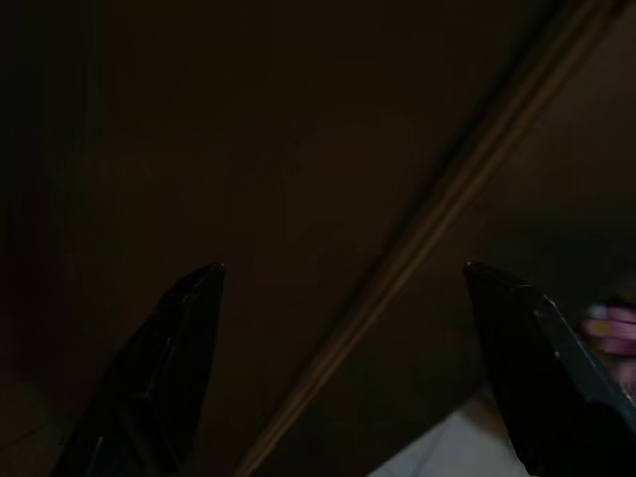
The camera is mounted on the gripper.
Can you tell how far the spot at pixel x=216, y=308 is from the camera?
10.4 centimetres
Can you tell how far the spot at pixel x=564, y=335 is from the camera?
7.3 centimetres
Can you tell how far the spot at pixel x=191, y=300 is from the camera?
8.7 centimetres
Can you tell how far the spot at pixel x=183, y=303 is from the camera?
8.4 centimetres
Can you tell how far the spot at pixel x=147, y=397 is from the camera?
6.6 centimetres
